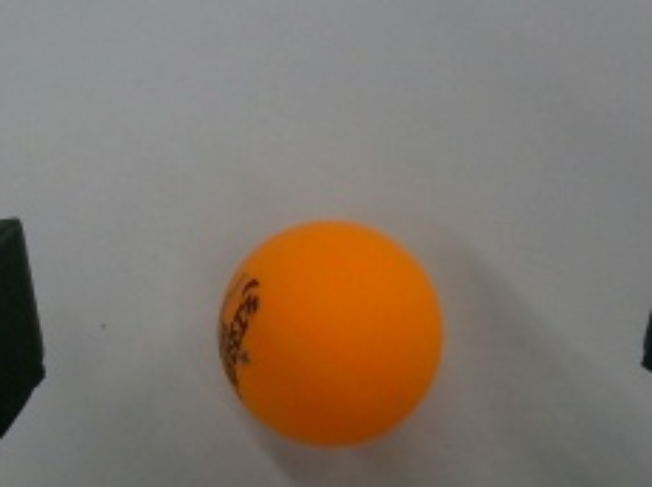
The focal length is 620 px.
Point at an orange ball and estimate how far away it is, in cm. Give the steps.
Location: (331, 334)
Endpoints: (220, 334), (442, 334)
Span in pixels = 442 − 220 = 222 px
Real span ≈ 3.8 cm
Distance from the camera = focal length × real span / span in pixels = 620 × 3.8 / 222 = 10.6 cm
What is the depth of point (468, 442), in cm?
12.7
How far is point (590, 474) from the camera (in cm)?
12.3
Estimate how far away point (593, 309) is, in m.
0.13
